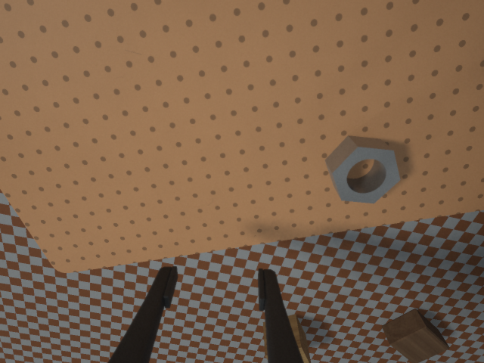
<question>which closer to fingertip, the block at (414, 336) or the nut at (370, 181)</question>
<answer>nut</answer>
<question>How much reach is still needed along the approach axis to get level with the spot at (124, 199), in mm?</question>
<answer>49</answer>
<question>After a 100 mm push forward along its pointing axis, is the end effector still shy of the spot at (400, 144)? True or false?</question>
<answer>false</answer>
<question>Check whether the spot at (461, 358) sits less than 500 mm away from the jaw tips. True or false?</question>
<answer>true</answer>
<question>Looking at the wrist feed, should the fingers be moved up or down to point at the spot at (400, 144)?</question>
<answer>up</answer>
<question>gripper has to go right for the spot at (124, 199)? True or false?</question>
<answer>false</answer>
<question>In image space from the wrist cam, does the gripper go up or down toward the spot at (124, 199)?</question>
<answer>up</answer>
